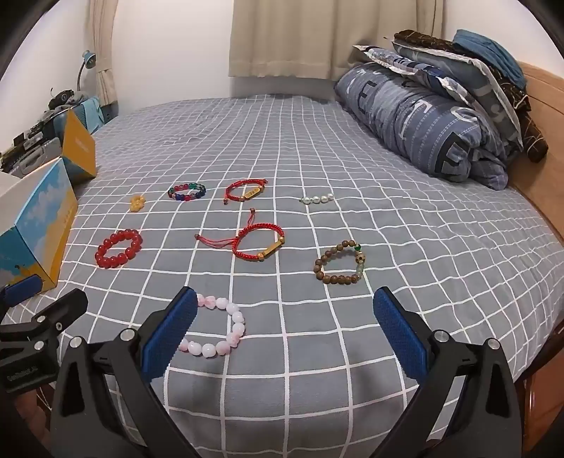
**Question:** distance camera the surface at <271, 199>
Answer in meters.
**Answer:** 0.337

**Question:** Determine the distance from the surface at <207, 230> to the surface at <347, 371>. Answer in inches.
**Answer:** 9.1

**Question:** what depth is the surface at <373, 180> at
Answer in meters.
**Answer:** 0.405

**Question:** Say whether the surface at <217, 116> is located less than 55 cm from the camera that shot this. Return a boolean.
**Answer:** false

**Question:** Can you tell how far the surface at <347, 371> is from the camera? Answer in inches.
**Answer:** 5.7

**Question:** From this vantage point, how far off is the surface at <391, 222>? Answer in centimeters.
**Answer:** 30.6

